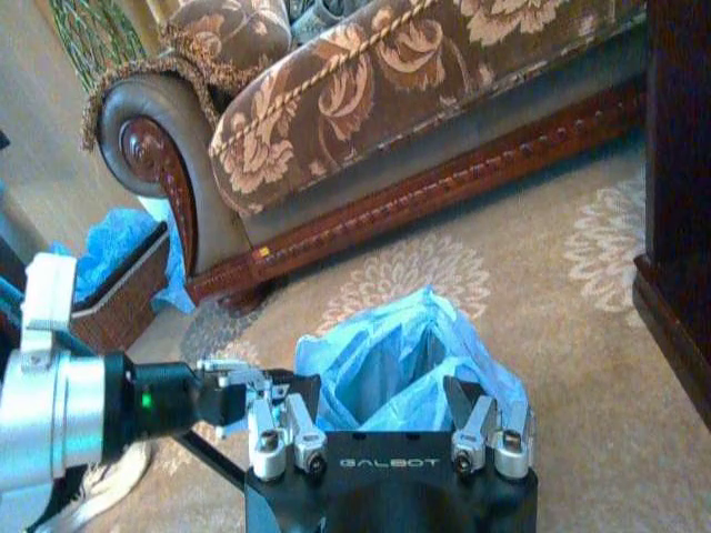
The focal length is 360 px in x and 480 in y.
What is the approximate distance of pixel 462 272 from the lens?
0.861 meters

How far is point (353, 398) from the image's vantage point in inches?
16.32

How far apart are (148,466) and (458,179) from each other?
935mm

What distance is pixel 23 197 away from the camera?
2.001 meters

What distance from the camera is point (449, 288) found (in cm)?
84.4

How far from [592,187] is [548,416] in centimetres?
50.7

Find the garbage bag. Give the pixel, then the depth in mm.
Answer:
(389, 355), 416 mm

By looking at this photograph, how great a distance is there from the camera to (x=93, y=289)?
1.357 metres

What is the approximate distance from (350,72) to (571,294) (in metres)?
0.559

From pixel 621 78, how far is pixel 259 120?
0.805 meters

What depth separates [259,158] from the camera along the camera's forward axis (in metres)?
0.867

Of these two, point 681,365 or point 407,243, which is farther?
point 407,243

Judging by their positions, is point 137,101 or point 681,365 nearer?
point 681,365

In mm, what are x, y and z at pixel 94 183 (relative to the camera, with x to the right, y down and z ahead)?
(-1751, -449, 2377)

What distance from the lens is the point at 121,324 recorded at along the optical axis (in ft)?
4.593

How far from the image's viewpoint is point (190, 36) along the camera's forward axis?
3.002ft

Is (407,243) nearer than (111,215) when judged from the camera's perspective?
Yes

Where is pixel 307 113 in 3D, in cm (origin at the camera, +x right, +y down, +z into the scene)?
(-11.7, -27.2, 81.6)
